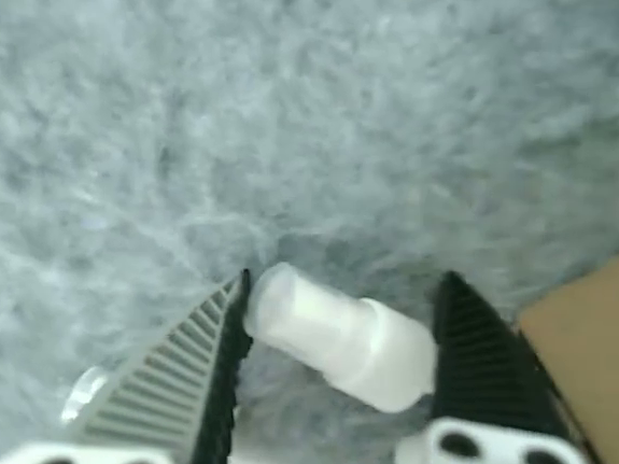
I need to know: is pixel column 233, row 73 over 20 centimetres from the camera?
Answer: No
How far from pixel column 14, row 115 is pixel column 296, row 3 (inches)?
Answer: It comes to 2.8 inches.
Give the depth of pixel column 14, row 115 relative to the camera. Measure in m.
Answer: Its depth is about 0.116 metres.
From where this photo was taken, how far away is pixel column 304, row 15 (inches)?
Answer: Somewhere near 4.0 inches.
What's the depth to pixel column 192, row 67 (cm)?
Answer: Somewhere near 10.8 centimetres.
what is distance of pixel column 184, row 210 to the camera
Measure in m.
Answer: Looks like 0.125 metres.
